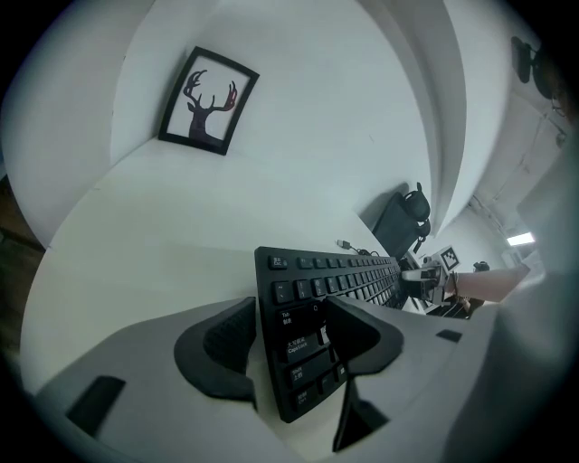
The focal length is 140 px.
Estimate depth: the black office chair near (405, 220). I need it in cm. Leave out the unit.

76.0

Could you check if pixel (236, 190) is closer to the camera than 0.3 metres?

Yes.

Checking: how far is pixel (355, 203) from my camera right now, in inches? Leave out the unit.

25.9

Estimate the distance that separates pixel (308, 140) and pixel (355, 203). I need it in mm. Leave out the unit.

429

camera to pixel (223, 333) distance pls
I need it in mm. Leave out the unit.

65

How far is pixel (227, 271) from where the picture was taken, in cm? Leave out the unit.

11.4

